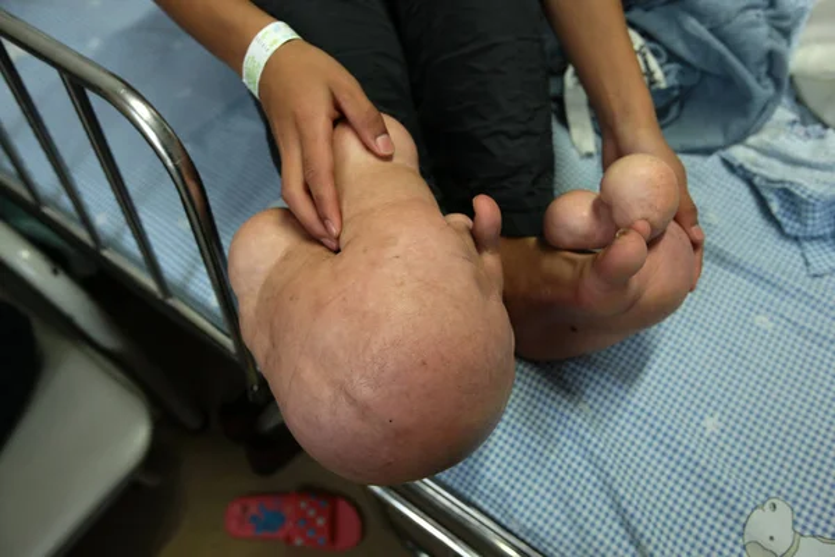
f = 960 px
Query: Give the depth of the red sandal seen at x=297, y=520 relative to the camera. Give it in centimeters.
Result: From where the picture was taken, the red sandal seen at x=297, y=520 is about 163.6 centimeters away.
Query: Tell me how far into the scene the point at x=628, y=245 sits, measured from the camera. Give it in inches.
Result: The distance between the lens and the point at x=628, y=245 is 40.3 inches.
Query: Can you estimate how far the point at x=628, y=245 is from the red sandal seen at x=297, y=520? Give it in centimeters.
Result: The actual distance between the red sandal seen at x=297, y=520 and the point at x=628, y=245 is close to 87.0 centimeters.
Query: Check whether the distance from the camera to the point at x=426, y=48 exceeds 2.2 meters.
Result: No.
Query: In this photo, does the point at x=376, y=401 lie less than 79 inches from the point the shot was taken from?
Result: Yes.
